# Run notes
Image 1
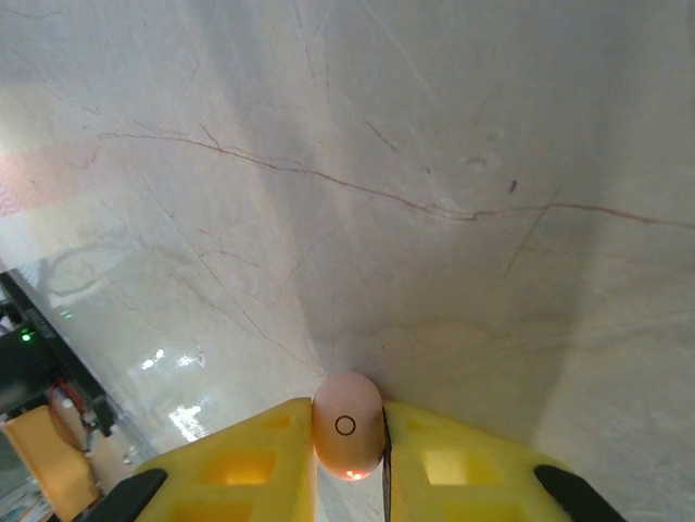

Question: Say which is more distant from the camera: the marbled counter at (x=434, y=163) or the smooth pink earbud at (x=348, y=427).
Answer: The smooth pink earbud.

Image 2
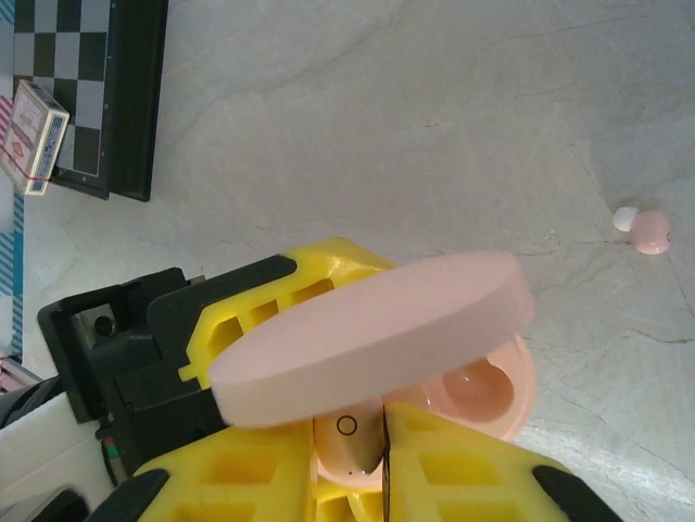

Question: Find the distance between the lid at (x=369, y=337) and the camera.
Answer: The depth is 2.4 inches.

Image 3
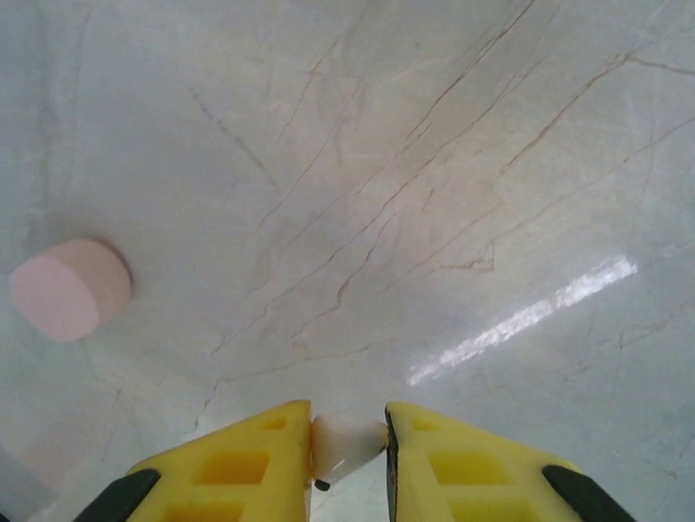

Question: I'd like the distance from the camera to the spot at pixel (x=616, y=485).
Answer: Roughly 6.2 inches from the viewpoint.

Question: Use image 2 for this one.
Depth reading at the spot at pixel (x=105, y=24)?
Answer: Its depth is about 13.9 inches.

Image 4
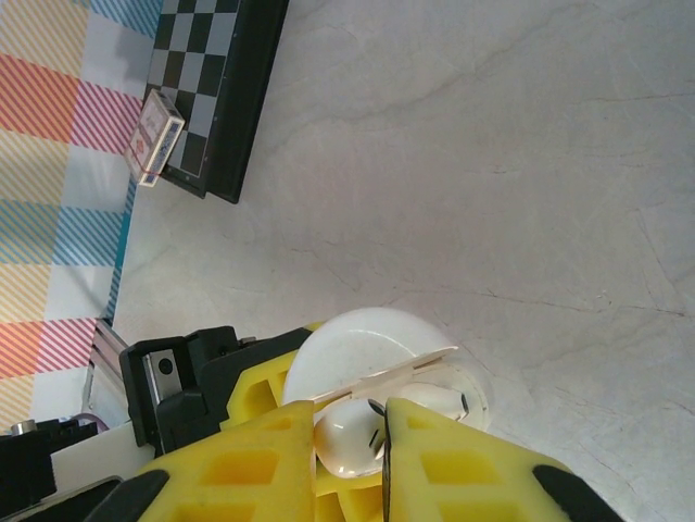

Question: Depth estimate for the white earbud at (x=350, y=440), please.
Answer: Estimated at 3.5 inches.

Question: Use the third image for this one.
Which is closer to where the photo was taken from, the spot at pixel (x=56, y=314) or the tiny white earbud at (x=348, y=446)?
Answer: The tiny white earbud at (x=348, y=446) is the nearer one.

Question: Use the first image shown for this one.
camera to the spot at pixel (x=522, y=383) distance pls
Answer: I'd estimate 2.7 inches.

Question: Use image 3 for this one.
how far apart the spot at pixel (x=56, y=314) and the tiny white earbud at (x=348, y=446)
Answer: About 6.8 inches apart.

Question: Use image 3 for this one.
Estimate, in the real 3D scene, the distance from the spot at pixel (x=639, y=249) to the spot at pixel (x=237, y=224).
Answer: 5.2 inches or so.

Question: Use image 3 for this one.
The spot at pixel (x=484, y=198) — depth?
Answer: Roughly 5.0 inches.

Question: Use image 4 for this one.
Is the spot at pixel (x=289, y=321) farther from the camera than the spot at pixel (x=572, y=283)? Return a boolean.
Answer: True

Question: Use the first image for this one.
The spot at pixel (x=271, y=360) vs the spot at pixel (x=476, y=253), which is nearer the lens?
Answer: The spot at pixel (x=476, y=253) is nearer the lens.

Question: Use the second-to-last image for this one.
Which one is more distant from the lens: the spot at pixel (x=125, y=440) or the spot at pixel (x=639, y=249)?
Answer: The more distant is the spot at pixel (x=125, y=440).

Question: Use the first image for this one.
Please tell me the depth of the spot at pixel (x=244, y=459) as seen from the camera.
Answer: 2.8 inches, roughly.

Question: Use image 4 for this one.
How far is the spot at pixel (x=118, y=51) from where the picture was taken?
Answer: About 23.4 inches.

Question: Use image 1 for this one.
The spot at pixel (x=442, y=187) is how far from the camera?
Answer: About 2.5 inches from the camera.

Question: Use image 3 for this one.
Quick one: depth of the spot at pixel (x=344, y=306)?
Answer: 6.4 inches from the camera.

